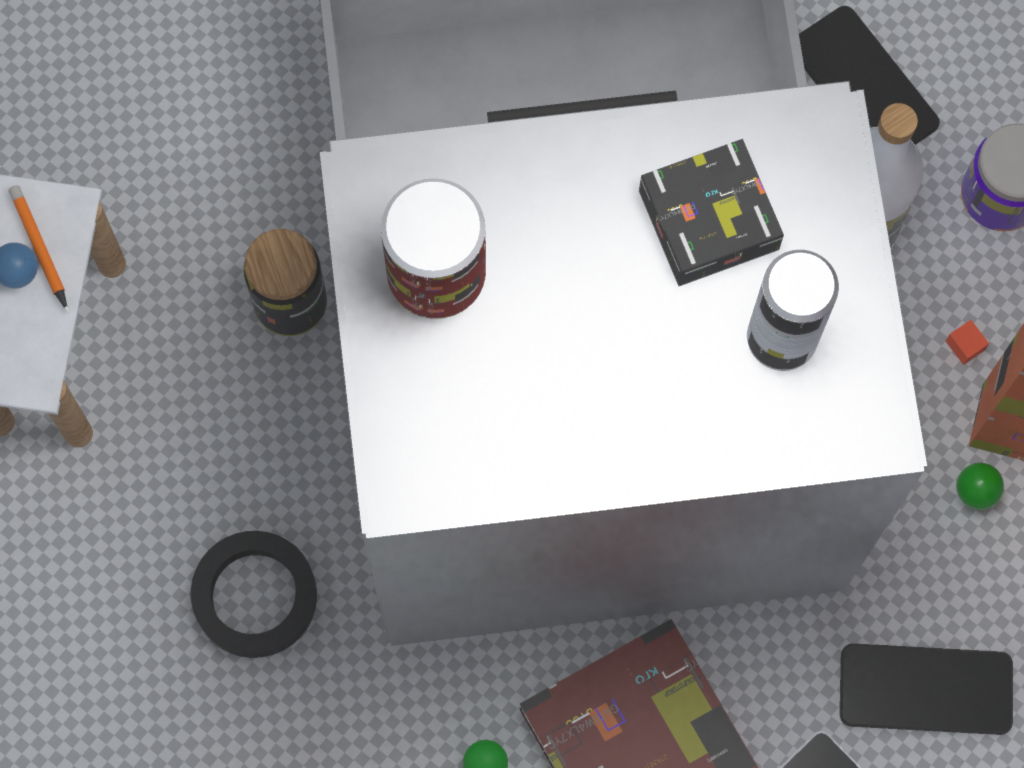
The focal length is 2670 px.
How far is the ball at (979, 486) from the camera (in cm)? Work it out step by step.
Real span ~ 4.2 cm
Edges: (956, 486), (1003, 486)
Span in the image = 1003 - 956 = 47 px
Distance from the camera = focal length * real span / span in the image = 2670 * 4.2 / 47 = 238.6 cm
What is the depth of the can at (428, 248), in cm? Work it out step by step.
Real span ~ 7.2 cm
Edges: (383, 248), (485, 248)
Span in the image = 485 - 383 = 102 px
Distance from the camera = focal length * real span / span in the image = 2670 * 7.2 / 102 = 188.5 cm
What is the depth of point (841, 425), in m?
1.962
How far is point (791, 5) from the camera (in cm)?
225.3
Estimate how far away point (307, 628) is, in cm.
239.1
